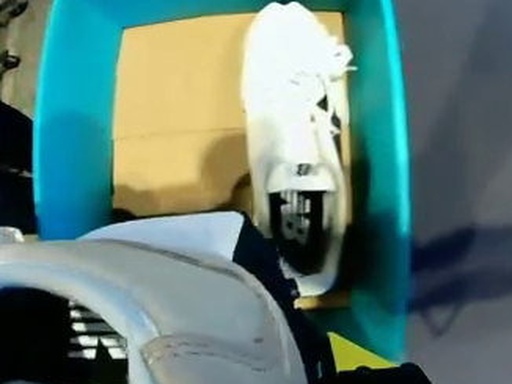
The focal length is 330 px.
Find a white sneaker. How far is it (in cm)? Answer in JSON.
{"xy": [296, 63], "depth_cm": 27.5}
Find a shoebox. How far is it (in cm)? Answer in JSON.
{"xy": [138, 105], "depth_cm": 34.3}
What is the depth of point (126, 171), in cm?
34.8
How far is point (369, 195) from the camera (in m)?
0.307
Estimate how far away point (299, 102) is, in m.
0.271
